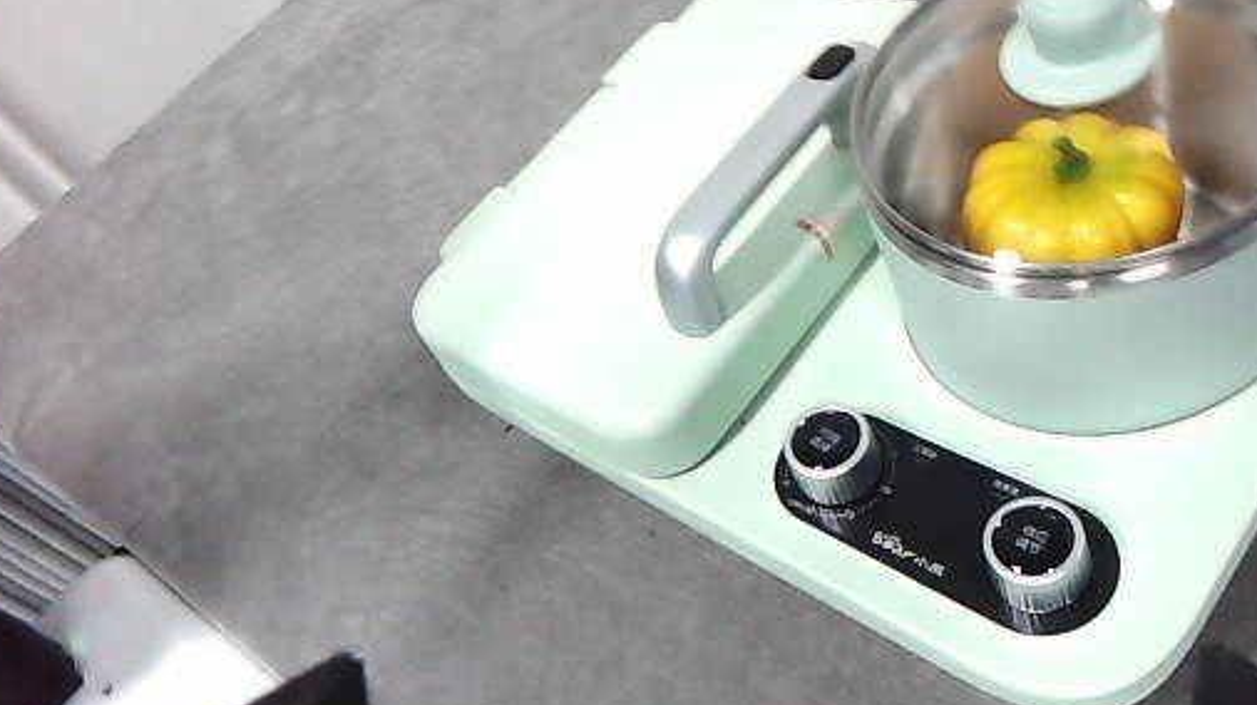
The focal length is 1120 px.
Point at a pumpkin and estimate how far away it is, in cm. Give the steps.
Pixel: (1076, 189)
Edges: (967, 187), (1183, 187)
Size in the image = 1183 - 967 = 216 px
Actual size ≈ 7.6 cm
Distance = focal length * actual size / size in the image = 1120 * 7.6 / 216 = 39.4 cm
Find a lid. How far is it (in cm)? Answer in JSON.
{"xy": [1091, 38], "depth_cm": 34.1}
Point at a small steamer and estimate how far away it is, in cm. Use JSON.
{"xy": [1129, 326], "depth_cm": 34.9}
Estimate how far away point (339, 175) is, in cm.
72.0
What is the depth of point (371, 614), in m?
0.517
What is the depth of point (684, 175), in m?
0.487
